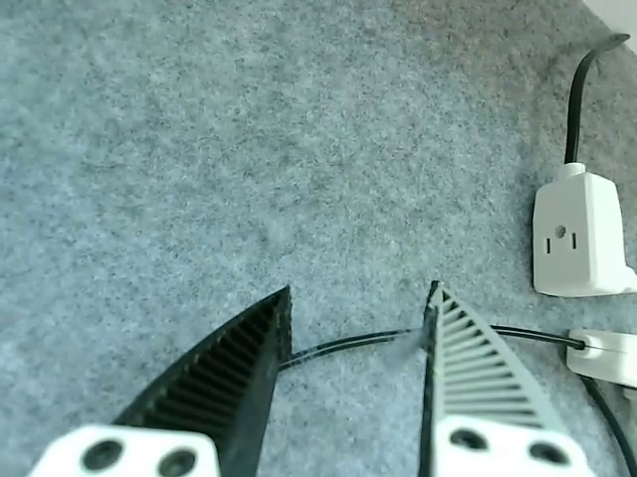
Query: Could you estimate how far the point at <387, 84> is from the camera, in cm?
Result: The point at <387, 84> sits about 18.8cm away.
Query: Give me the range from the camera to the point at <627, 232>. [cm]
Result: Somewhere near 22.5cm.
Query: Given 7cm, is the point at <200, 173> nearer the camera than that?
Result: no
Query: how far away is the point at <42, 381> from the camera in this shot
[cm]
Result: Roughly 12.5cm.
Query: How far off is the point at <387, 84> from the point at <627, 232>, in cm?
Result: It's about 14.4cm.
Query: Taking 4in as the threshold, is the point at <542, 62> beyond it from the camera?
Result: yes
